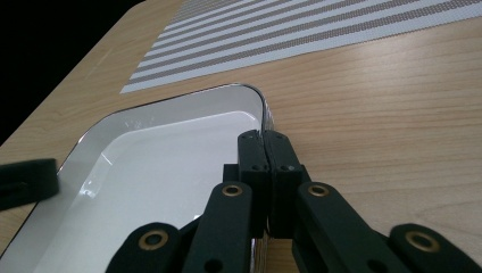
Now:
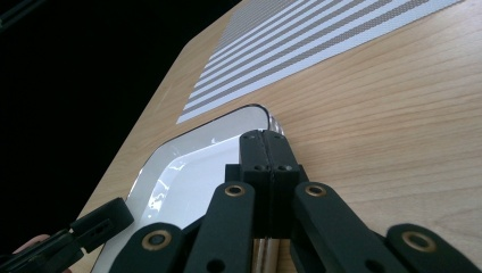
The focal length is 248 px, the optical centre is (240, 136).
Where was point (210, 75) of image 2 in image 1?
[167, 47]
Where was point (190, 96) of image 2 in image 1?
[139, 65]
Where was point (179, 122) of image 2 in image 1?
[123, 91]
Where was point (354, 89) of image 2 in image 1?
[335, 86]
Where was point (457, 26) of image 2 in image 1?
[427, 48]
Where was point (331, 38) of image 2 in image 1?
[310, 34]
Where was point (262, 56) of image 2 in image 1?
[231, 37]
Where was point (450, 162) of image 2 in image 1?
[427, 163]
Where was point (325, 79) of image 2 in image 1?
[305, 72]
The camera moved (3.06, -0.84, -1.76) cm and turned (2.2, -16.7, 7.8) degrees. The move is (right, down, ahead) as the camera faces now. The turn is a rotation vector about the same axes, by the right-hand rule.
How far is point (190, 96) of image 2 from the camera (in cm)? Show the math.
Same point in image 1: (139, 65)
Lens distortion: small
With the camera's turn undone = (139, 65) rotated by (-2.2, 16.7, -7.8) degrees = (209, 88)
Disparity in x = 209 − 190 = 19 px
Pixels from centre = 209 − 240 = -31 px
Depth = (focal length × move right − pixels from centre × move ahead) ÷ disparity = (248 × 3.06 − (-31) × (-1.76)) ÷ 19 = (758.88 − 54.56) ÷ 19 = 704.32 ÷ 19 = 37.1 cm
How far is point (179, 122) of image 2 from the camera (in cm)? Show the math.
Same point in image 1: (123, 91)
Lens distortion: small
With the camera's turn undone = (123, 91) rotated by (-2.2, 16.7, -7.8) degrees = (199, 114)
Disparity in x = 199 − 179 = 20 px
Pixels from centre = 199 − 240 = -41 px
Depth = (focal length × move right − pixels from centre × move ahead) ÷ disparity = (248 × 3.06 − (-41) × (-1.76)) ÷ 20 = (758.88 − 72.16) ÷ 20 = 686.72 ÷ 20 = 34.3 cm
